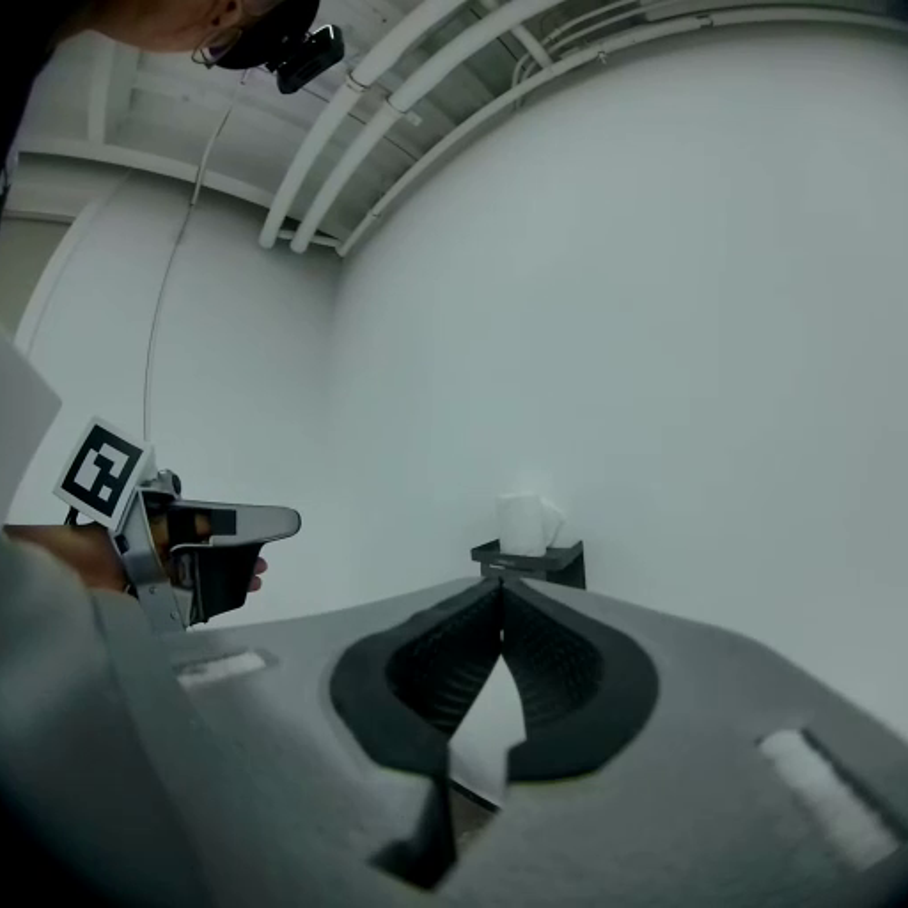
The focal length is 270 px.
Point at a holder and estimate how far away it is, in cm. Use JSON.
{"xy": [527, 561], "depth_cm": 40.7}
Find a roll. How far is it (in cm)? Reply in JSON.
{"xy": [527, 520], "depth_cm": 44.4}
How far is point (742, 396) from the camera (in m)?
0.313
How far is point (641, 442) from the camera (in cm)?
40.4
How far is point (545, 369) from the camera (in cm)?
51.1
